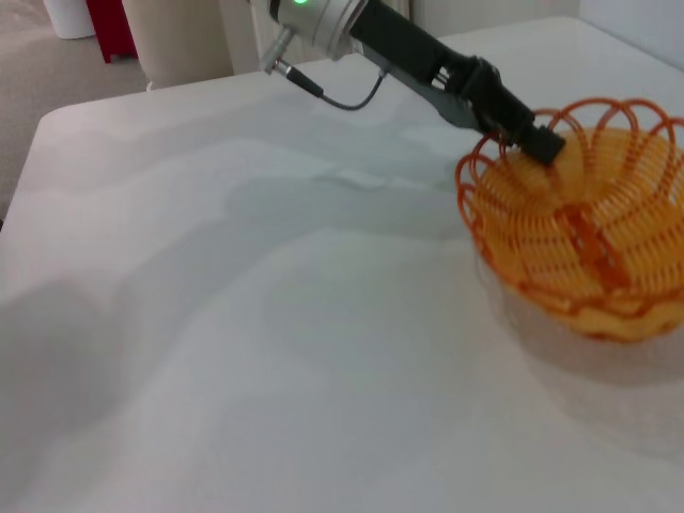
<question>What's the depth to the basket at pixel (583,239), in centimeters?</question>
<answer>37.7 centimeters</answer>
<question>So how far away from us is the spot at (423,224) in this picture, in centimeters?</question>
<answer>44.0 centimeters</answer>
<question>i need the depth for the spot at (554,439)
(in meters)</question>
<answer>0.291 meters</answer>
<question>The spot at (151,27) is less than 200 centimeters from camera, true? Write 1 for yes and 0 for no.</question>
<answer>1</answer>
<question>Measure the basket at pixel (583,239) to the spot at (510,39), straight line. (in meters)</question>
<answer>0.412 meters</answer>
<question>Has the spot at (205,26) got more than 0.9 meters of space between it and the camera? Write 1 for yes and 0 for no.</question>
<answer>1</answer>
